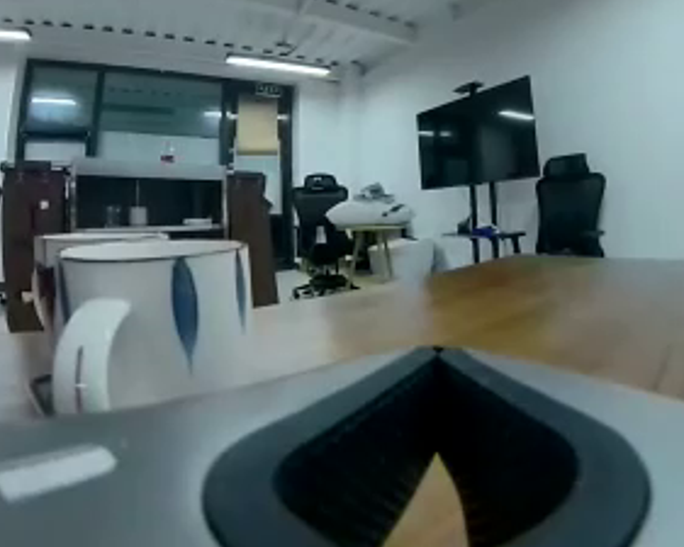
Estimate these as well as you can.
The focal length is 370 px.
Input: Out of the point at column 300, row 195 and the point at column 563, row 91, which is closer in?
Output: The point at column 563, row 91.
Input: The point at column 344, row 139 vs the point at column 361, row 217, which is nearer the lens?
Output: The point at column 361, row 217.
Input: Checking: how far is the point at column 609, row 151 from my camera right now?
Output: ~1.89 m.
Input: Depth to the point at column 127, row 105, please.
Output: ~4.14 m.
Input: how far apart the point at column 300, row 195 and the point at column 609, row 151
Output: ~2.64 m.
